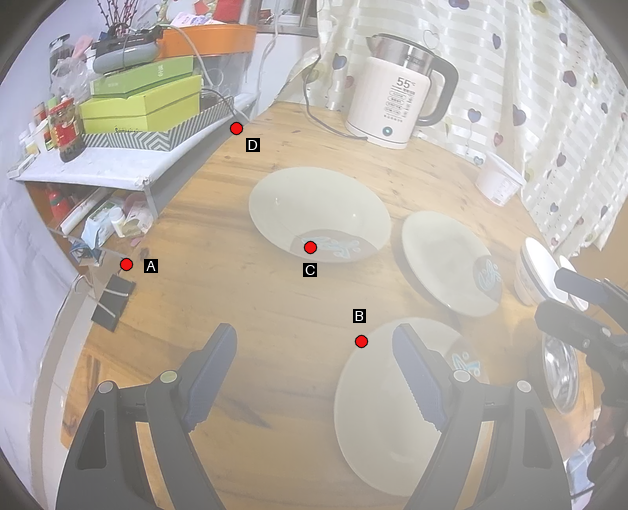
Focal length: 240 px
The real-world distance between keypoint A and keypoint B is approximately 0.226 meters.
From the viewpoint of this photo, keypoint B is 0.183 meters away.
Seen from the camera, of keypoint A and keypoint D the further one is keypoint D.
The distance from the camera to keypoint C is 0.212 meters.
